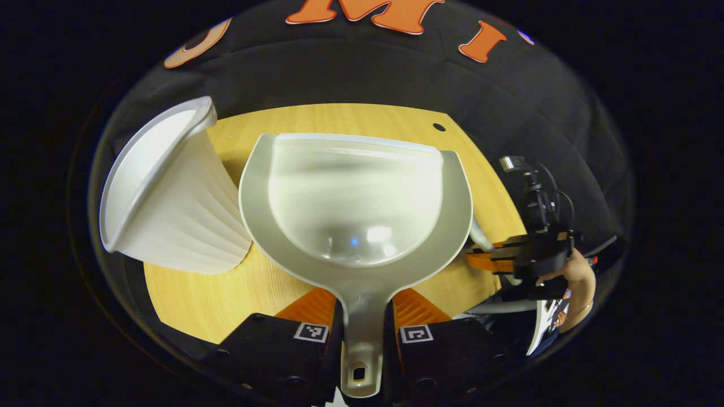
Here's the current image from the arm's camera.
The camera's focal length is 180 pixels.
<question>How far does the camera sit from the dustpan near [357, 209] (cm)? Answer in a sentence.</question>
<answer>In this image, the depth of the dustpan near [357, 209] is roughly 15.1cm.</answer>
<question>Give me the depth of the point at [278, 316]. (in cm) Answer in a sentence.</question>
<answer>The depth of the point at [278, 316] is 7.3cm.</answer>
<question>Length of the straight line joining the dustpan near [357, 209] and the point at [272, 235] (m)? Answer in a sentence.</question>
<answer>The vector from the dustpan near [357, 209] to the point at [272, 235] has a length of 0.072m.</answer>
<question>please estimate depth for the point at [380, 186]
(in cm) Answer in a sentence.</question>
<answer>The z-distance from the camera to the point at [380, 186] is 15.7cm.</answer>
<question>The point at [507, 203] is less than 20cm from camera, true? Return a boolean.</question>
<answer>False</answer>
